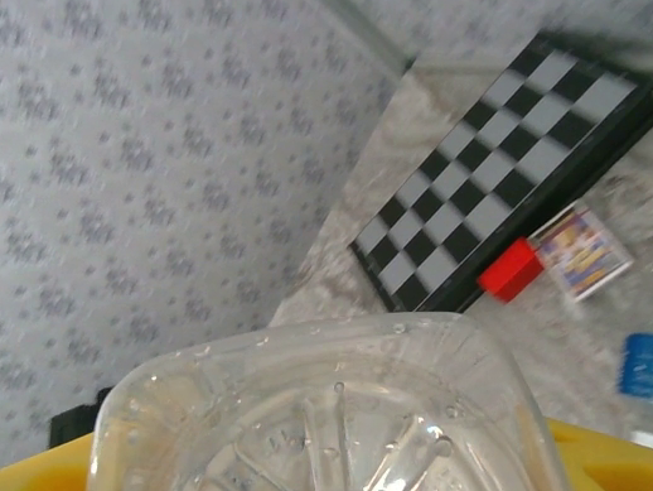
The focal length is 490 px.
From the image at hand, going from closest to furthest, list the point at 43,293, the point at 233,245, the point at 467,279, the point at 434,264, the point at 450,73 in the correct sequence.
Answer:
the point at 467,279, the point at 434,264, the point at 43,293, the point at 450,73, the point at 233,245

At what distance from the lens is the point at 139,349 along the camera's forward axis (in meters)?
0.768

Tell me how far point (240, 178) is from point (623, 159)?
52.5 centimetres

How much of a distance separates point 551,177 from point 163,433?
489 mm

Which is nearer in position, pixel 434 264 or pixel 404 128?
pixel 434 264

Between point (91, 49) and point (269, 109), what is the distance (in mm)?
254

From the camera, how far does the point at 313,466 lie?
67 millimetres

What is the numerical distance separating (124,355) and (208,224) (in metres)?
0.238

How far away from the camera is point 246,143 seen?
767 mm

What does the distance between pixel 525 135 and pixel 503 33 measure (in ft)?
0.634

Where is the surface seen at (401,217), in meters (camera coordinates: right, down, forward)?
(0.095, -0.035, 0.620)

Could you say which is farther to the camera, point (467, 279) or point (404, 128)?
point (404, 128)

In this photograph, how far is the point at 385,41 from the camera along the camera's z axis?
0.814 metres

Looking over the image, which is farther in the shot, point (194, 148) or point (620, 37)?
point (194, 148)

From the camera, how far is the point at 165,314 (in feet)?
2.547

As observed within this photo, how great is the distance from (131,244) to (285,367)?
0.700 meters

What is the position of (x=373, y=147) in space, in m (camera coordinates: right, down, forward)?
(0.077, -0.159, 0.795)

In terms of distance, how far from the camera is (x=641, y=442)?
33.8 centimetres

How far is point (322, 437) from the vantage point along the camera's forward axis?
0.069 metres

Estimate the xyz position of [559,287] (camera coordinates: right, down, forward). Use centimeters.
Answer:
(22.9, 4.1, 47.5)

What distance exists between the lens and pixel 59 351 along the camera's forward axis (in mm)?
708

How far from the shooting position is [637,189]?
17.95 inches

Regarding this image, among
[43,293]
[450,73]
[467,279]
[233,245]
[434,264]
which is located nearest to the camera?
[467,279]
